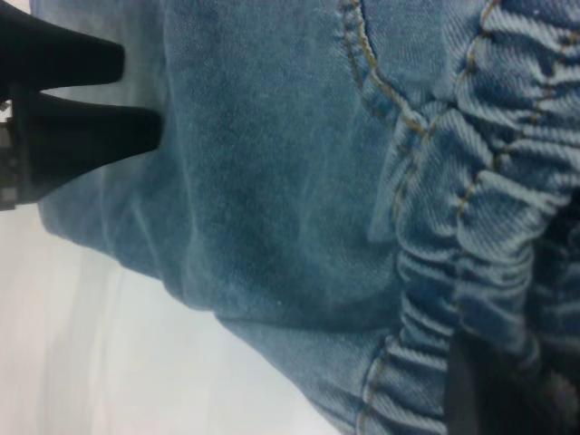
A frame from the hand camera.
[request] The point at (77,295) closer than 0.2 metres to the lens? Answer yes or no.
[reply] no
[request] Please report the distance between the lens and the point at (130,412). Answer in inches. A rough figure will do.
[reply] approximately 14 inches
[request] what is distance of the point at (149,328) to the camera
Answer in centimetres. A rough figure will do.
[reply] approximately 34 centimetres
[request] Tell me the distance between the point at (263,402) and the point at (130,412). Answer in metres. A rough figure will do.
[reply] approximately 0.14 metres
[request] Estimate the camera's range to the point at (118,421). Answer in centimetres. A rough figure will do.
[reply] approximately 38 centimetres
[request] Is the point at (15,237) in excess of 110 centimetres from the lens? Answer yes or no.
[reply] no
